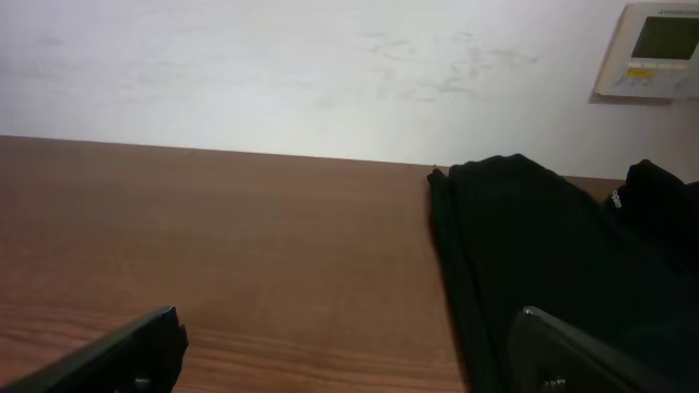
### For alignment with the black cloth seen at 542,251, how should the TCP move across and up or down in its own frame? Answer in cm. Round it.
Right: 22 centimetres; down: 15 centimetres.

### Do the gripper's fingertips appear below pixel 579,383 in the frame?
No.

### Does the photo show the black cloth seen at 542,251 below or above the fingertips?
Above.

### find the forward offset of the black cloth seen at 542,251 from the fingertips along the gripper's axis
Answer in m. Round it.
0.26 metres.

